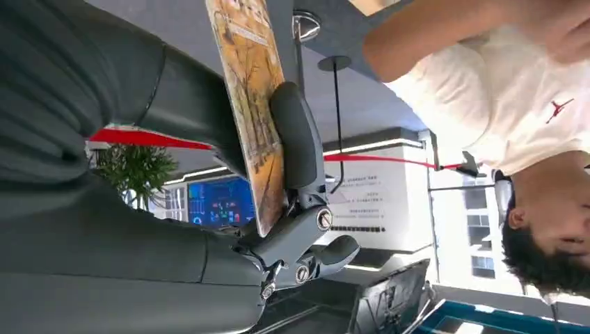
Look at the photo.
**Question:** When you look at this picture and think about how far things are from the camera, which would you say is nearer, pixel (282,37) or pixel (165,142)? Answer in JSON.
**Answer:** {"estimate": "pixel (165,142)"}

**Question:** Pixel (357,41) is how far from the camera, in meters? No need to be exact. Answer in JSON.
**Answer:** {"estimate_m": 2.0}

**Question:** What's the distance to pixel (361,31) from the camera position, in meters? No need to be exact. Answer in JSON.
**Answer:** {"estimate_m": 1.9}

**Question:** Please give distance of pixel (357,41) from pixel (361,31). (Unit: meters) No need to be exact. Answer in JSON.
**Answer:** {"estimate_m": 0.1}

